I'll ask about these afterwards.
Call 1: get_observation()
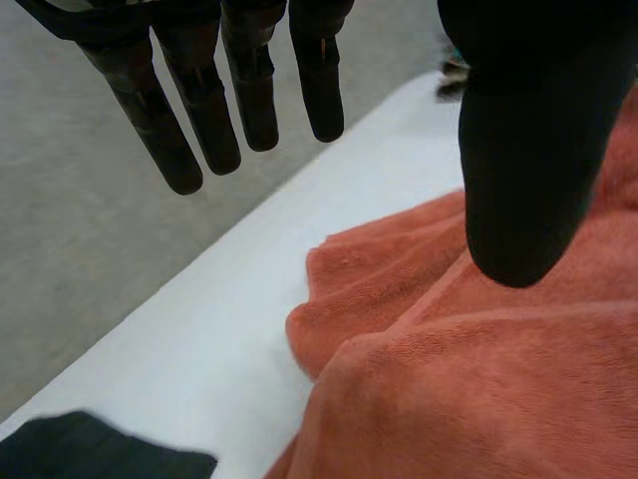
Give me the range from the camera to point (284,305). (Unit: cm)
42
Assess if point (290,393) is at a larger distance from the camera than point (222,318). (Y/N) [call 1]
N.
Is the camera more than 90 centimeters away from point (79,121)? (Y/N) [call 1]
N.
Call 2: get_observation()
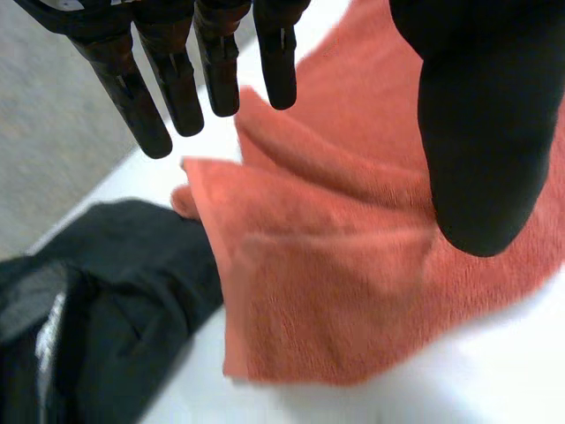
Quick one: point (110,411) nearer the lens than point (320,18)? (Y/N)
Y.
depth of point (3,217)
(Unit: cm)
55
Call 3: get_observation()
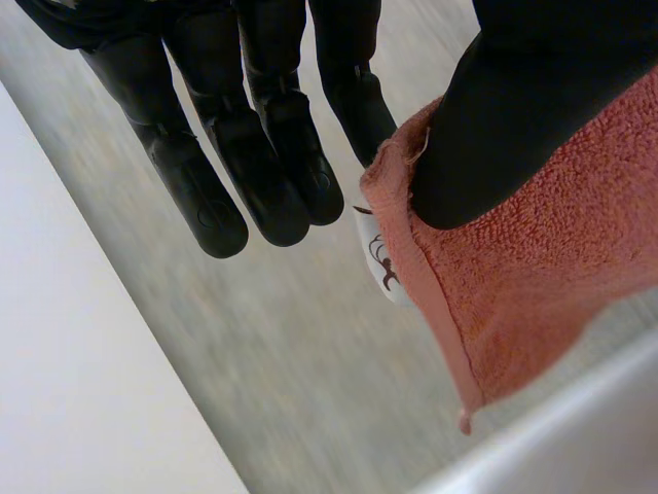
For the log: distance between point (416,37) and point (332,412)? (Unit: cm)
49
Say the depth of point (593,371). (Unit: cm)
50
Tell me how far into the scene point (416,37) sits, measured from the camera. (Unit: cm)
49
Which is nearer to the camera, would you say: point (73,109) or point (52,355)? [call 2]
point (52,355)
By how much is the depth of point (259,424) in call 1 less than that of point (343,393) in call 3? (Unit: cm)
23
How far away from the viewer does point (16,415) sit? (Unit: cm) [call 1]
54
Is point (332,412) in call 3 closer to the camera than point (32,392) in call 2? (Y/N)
N.
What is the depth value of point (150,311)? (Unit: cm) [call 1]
58
